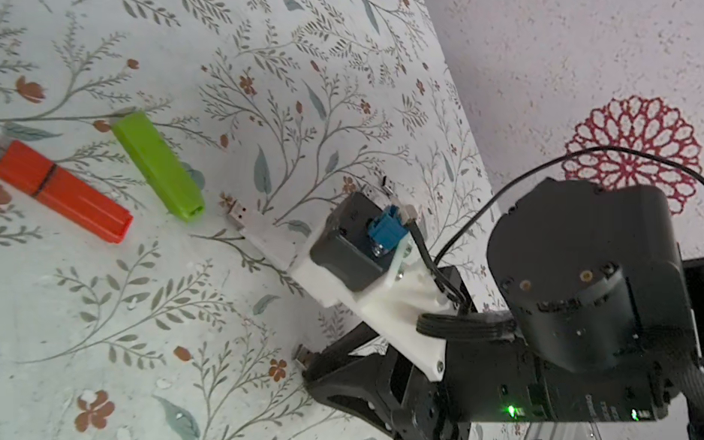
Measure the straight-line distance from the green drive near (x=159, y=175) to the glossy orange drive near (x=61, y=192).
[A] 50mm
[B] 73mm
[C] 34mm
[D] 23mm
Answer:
[A]
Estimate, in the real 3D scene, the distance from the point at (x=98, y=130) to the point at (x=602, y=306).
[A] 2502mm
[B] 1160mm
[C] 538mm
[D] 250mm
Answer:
[D]
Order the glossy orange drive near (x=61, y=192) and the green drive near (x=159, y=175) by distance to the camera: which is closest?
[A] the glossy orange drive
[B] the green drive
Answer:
[A]
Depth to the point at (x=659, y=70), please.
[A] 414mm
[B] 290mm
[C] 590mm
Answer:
[C]
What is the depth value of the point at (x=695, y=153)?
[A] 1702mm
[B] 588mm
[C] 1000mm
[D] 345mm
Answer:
[B]
